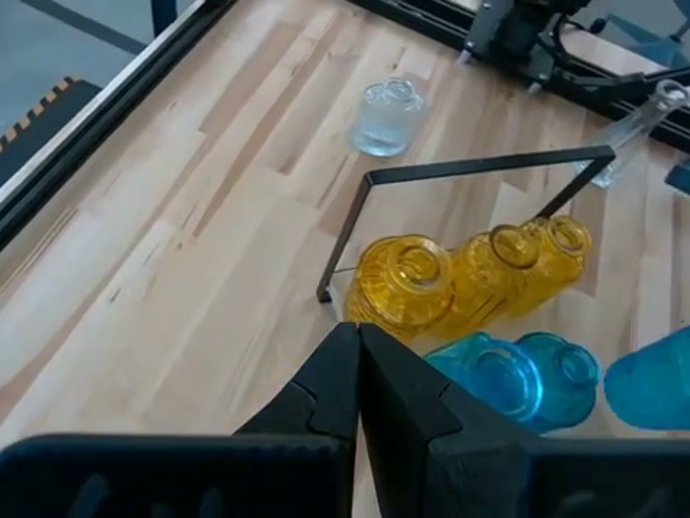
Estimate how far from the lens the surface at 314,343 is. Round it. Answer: 0.42 meters
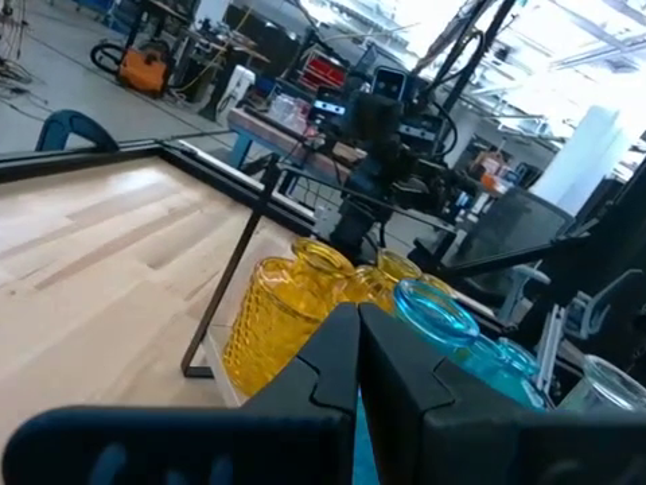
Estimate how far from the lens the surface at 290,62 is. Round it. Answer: 4.88 meters
